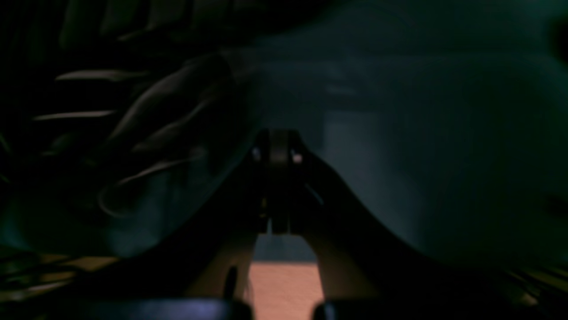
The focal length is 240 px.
<question>How far away from the viewer does the surface at <345, 16> sit, in cm? A rough figure will do. Answer in JSON.</question>
<answer>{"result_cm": 19}</answer>
<question>How far away does the surface at <525, 55> sit from the point where this was shot, in cm? A rough figure will do. Answer in JSON.</question>
<answer>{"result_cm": 18}</answer>
<question>How far apart are the surface at <345, 16> and the surface at <525, 55> in real space, point to point, in cm? A rough figure will do. Answer in JSON.</question>
<answer>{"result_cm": 14}</answer>
<question>Camera distance of the surface at <145, 208>, in cm? A rough figure will do. Answer in JSON.</question>
<answer>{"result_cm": 19}</answer>
